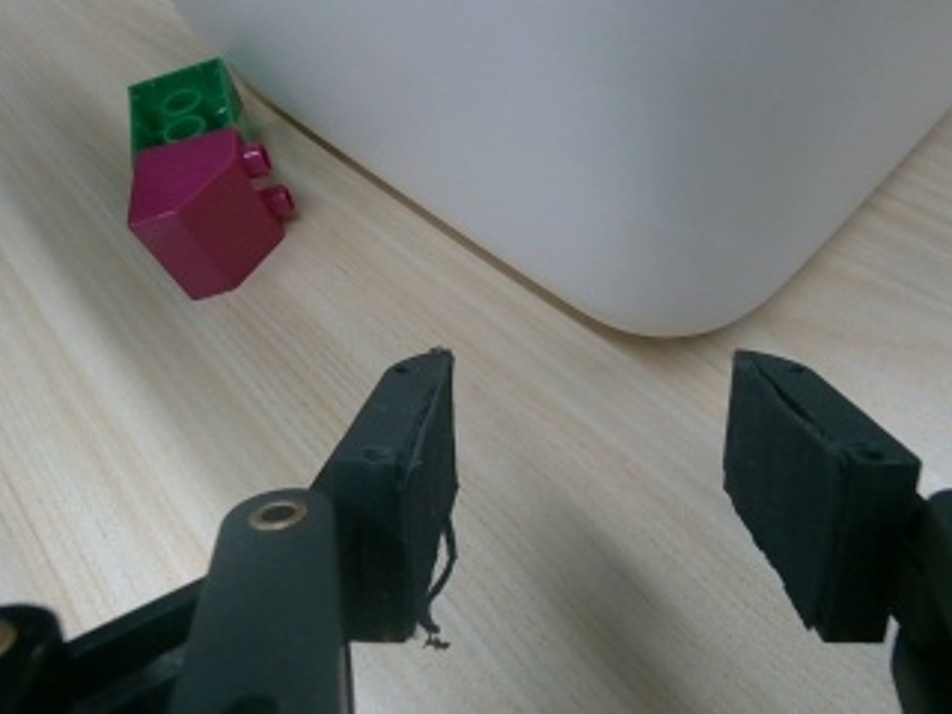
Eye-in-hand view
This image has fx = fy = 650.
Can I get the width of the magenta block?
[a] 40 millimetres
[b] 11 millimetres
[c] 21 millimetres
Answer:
[a] 40 millimetres
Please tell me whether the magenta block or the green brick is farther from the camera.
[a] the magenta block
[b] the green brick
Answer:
[b] the green brick
